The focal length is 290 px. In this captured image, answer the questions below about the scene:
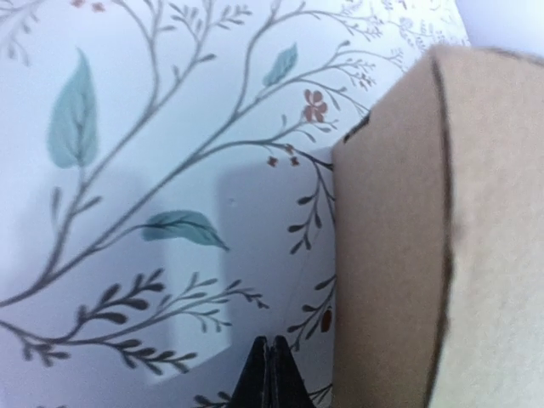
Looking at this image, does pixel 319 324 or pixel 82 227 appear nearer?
pixel 82 227

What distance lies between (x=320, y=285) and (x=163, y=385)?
0.071 meters

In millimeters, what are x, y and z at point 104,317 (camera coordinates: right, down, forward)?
(-44, 31, 64)

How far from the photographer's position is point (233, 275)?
3.53 inches

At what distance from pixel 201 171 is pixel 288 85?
50 millimetres

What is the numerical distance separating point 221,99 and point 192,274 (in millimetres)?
54

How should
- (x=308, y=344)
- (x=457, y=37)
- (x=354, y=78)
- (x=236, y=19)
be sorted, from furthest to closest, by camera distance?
(x=457, y=37) → (x=354, y=78) → (x=308, y=344) → (x=236, y=19)

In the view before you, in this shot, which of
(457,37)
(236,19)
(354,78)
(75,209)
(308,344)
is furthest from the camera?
(457,37)

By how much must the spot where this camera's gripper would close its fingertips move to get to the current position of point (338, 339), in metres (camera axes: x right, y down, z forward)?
(0.030, 0.008, 0.022)

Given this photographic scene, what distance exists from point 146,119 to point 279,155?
48 millimetres

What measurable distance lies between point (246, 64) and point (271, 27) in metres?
0.023

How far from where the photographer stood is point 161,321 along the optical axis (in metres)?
0.074

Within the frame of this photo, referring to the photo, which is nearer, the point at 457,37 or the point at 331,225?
the point at 331,225

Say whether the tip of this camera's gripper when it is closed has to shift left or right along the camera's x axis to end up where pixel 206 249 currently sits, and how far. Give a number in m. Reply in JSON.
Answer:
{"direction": "left", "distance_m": 0.019}

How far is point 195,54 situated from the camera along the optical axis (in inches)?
3.21

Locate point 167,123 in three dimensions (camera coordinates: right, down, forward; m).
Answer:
(-0.029, -0.022, 0.077)

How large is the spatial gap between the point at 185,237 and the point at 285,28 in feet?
0.296

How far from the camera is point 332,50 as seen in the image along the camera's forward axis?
0.406ft

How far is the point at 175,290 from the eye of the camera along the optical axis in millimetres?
78

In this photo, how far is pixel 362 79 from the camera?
0.138 m

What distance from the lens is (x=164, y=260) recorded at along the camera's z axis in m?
0.076

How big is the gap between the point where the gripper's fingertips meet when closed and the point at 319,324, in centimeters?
3.0

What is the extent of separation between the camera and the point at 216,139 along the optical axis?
0.283ft

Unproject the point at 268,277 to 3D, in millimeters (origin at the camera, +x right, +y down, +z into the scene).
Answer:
(0, 27, 98)

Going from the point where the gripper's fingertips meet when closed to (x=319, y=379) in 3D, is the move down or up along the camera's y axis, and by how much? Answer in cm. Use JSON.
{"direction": "down", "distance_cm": 3.0}

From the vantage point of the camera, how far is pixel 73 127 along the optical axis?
60 mm

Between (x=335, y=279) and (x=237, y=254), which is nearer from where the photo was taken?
(x=237, y=254)
